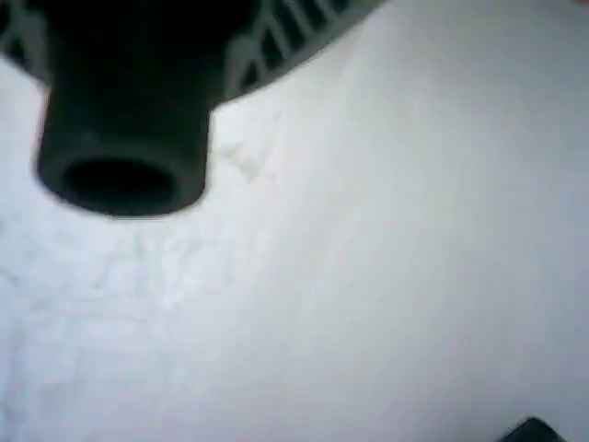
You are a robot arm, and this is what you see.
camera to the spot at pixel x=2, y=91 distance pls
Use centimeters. approx. 22.0 centimeters
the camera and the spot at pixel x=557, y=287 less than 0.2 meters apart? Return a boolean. false
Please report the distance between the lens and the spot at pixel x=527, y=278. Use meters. approx. 0.258 meters
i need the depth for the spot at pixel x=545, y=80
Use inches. approx. 9.4 inches
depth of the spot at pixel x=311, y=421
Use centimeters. approx. 26.3 centimeters
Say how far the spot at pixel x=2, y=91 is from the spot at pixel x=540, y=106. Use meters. approx. 0.299 meters
